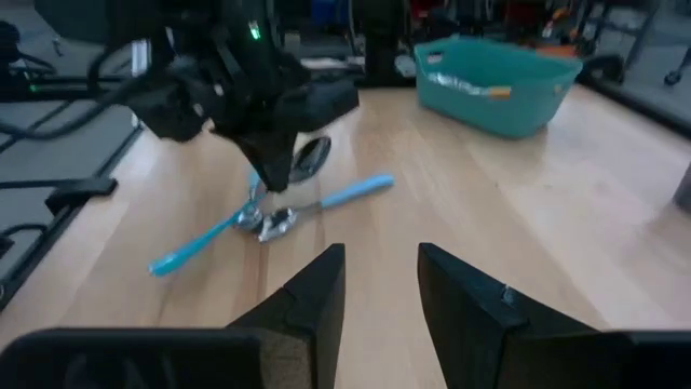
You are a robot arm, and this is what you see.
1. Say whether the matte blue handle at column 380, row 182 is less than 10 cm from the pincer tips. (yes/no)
no
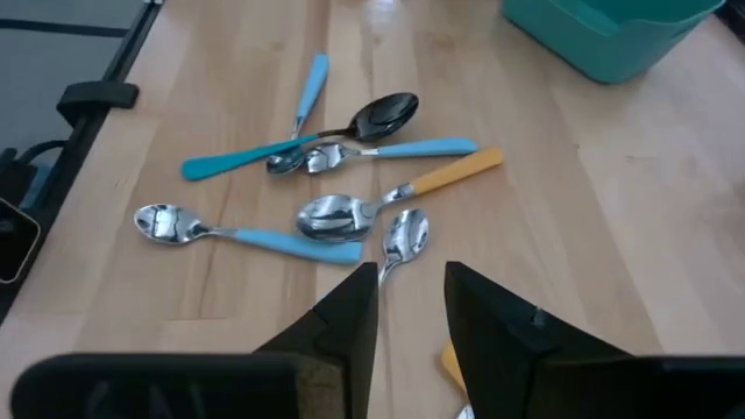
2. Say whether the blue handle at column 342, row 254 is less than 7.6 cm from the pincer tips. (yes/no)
no
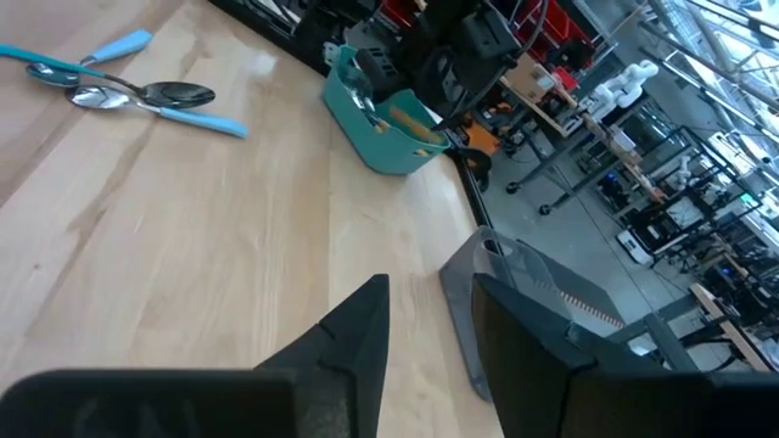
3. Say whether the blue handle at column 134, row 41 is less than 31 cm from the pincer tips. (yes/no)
no
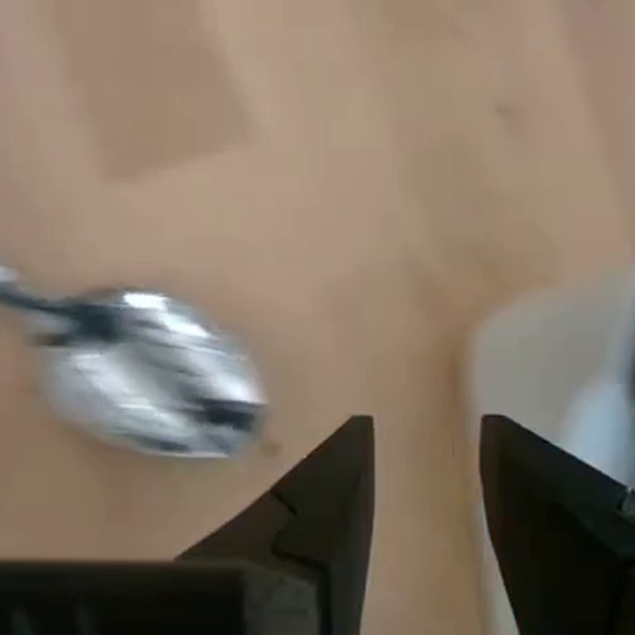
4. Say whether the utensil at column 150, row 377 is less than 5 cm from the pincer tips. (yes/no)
no
